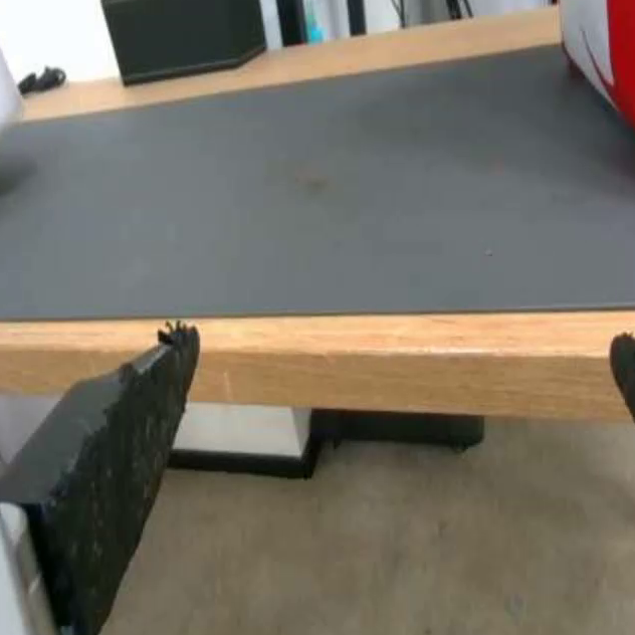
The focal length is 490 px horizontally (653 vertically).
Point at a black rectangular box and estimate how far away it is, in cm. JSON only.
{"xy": [170, 29], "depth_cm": 71.8}
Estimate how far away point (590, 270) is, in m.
0.219
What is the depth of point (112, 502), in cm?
8.9
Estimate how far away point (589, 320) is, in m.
0.200
